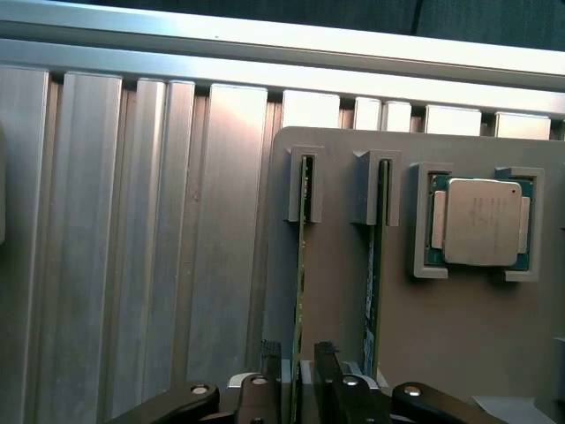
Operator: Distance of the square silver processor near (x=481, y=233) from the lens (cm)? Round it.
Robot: 17cm
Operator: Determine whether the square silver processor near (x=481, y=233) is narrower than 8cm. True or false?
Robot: true
